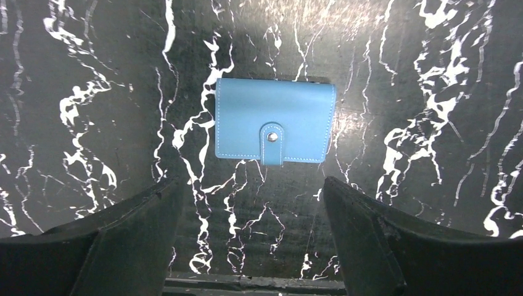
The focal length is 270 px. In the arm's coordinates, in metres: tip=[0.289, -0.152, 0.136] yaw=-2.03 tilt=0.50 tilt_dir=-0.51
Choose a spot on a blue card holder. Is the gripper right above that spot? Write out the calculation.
Blue card holder: pixel (275, 113)
Where the gripper would land: (251, 129)
Gap right in the image ~ 0.021 m
Gap up in the image ~ 0.014 m
Image right, in the arm's axes = (cos(yaw), sin(yaw)) = (cos(-2.03), sin(-2.03)) = (-0.443, -0.896)
Image up, in the arm's axes = (-sin(yaw), cos(yaw)) = (0.896, -0.443)
Move = gap right * image right + gap up * image up = 0.021 * (-0.443, -0.896) + 0.014 * (0.896, -0.443) = (0.003, -0.025) m
Target = tip + move = (0.289, -0.152) + (0.003, -0.025) = (0.292, -0.177) m
Distance to move = sqrt(0.003**2 + (-0.025)**2) = 0.025 m
Lined up (within 0.02 m)? 0.025 >= 0.02, so no
